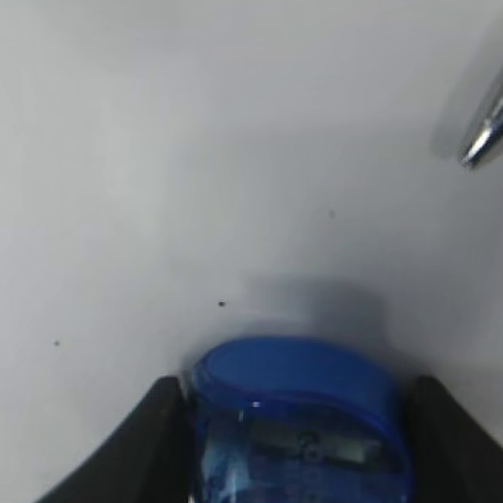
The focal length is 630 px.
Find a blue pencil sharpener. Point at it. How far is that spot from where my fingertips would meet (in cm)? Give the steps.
Where the fingertips would meet: pixel (291, 394), depth ≈ 12.1 cm
Blue pencil sharpener: pixel (305, 469), depth ≈ 10.5 cm
Ahead = object depth - fingertip depth = 10.5 - 12.1 = -1.6 cm
Right of the fingertips ≈ 0.2 cm
Down from the fingertips ≈ 0.9 cm
Distance = √(ahead² + right² + down²) = √((-1.6)² + 0.2² + 0.9²) = 1.8 cm
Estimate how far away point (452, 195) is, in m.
0.10
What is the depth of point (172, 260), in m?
0.11
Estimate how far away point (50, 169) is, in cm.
10.5
